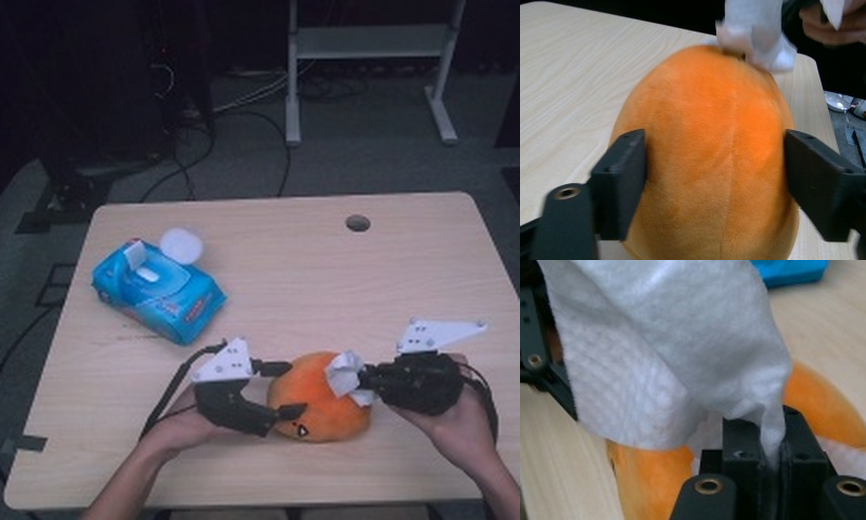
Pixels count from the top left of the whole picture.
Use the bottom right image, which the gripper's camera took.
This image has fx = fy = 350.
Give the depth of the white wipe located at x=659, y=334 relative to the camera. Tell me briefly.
0.080m, roughly.

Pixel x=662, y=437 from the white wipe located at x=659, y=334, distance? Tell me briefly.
Somewhere around 0.040m.

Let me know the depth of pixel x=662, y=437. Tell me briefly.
About 0.109m from the camera.

